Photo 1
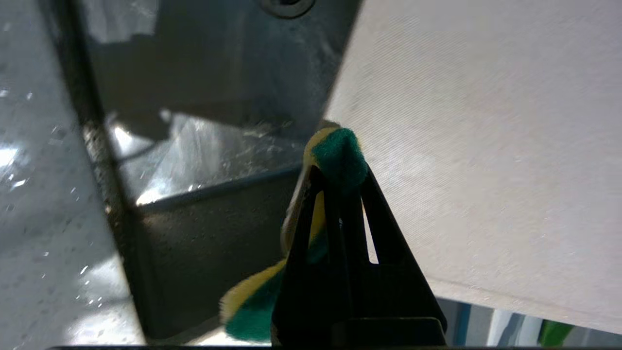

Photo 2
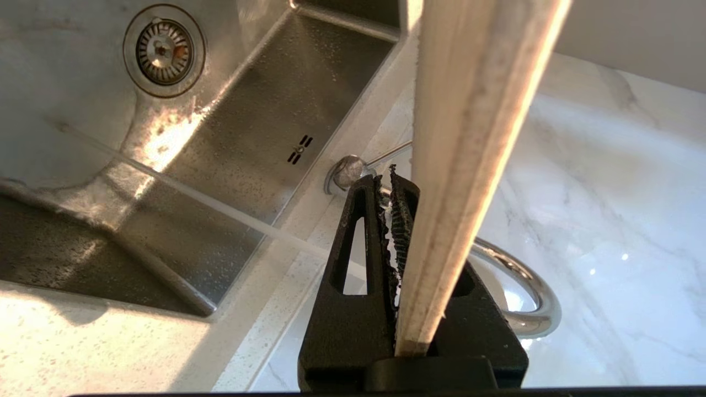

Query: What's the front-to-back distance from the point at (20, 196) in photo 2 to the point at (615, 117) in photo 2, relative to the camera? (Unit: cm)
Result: Behind the point at (20, 196) in photo 2, at a greater camera distance, sits the point at (615, 117) in photo 2, by 18.5 centimetres.
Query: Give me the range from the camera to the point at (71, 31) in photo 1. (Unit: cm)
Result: From where the picture was taken, the point at (71, 31) in photo 1 is about 31.5 centimetres away.
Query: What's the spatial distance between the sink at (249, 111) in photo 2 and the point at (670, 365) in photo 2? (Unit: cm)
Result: Between the sink at (249, 111) in photo 2 and the point at (670, 365) in photo 2, the distance is 65.5 centimetres.
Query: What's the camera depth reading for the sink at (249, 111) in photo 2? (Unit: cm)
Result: The camera's distance to the sink at (249, 111) in photo 2 comes out to 54.6 centimetres.
